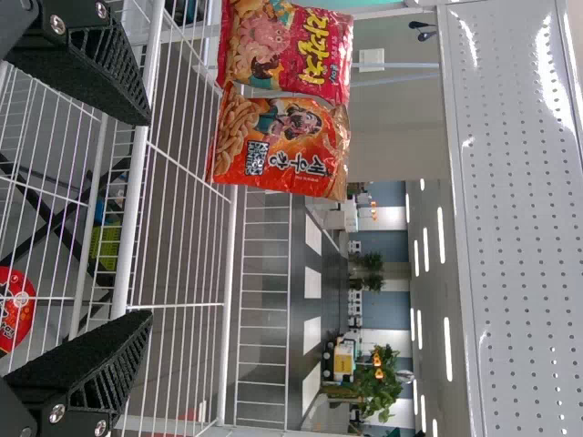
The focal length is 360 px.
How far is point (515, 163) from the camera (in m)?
0.520
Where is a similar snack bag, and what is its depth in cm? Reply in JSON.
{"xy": [284, 45], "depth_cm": 54.7}
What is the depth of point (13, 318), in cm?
55.3
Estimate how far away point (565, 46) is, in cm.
54.6
